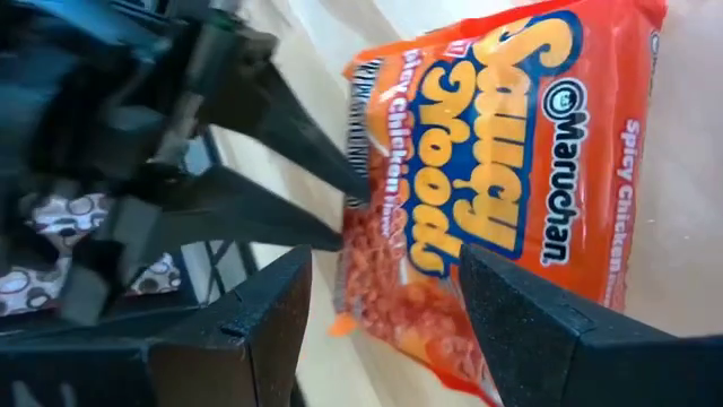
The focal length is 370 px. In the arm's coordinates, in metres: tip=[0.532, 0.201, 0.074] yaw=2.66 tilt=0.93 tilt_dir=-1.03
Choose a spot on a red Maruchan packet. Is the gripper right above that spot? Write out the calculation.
Red Maruchan packet: pixel (498, 106)
Spot straight below the gripper: (449, 259)
Error right in the picture ~ 0.021 m
Error up in the picture ~ 0.048 m
Picture right, in the arm's axes = (cos(yaw), sin(yaw)) = (cos(2.66), sin(2.66)) = (-0.886, 0.463)
Picture up, in the arm's axes = (-sin(yaw), cos(yaw)) = (-0.463, -0.886)
Move = error right * picture right + error up * picture up = 0.021 * (-0.886, 0.463) + 0.048 * (-0.463, -0.886) = (-0.041, -0.033) m
Target = tip + move = (0.532, 0.201) + (-0.041, -0.033) = (0.491, 0.168) m
Length of the move = sqrt((-0.041)**2 + (-0.033)**2) = 0.053 m
Lined up (within 0.02 m)? 0.053 >= 0.02, so no
